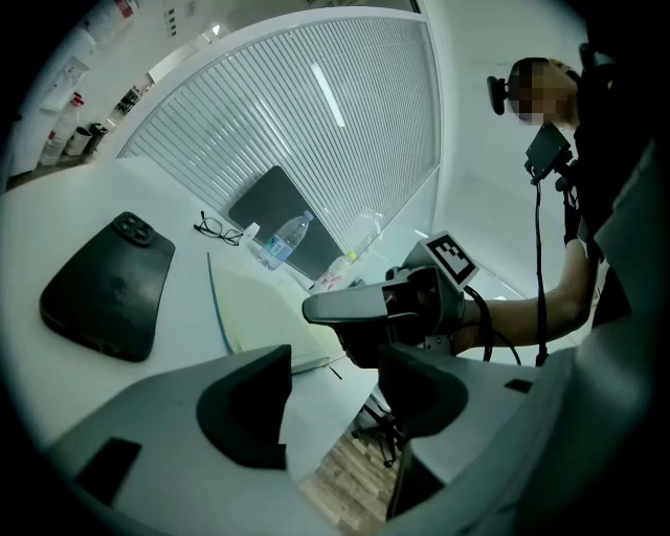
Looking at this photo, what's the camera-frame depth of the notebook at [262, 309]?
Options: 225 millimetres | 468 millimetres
225 millimetres
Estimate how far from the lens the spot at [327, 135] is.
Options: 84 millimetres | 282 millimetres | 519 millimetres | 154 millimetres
519 millimetres
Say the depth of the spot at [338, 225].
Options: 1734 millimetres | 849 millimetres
849 millimetres
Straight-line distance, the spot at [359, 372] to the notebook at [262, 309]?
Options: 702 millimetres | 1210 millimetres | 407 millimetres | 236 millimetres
236 millimetres
